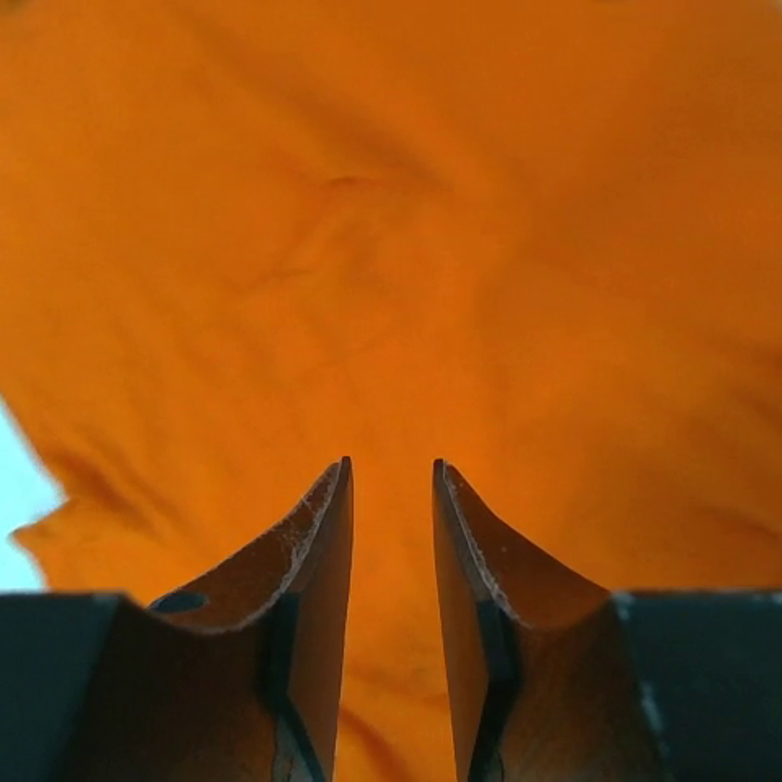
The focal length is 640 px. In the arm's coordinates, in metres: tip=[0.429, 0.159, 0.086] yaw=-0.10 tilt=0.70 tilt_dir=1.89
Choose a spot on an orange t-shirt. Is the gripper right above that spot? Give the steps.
Orange t-shirt: pixel (585, 251)
Going straight down, the gripper lands at: (459, 409)
Gap right in the image: about 0.038 m
Gap up in the image: about 0.051 m
Image right, in the arm's axes = (cos(yaw), sin(yaw)) = (cos(-0.10), sin(-0.10)) = (0.995, -0.100)
Image up, in the arm's axes = (-sin(yaw), cos(yaw)) = (0.100, 0.995)
Move = gap right * image right + gap up * image up = 0.038 * (0.995, -0.100) + 0.051 * (0.100, 0.995) = (0.043, 0.047) m
New position = tip + move = (0.429, 0.159) + (0.043, 0.047) = (0.472, 0.206) m
Distance to move = sqrt(0.043^2 + 0.047^2) = 0.064 m
Lined up (within 0.02 m)? 0.064 >= 0.02, so no
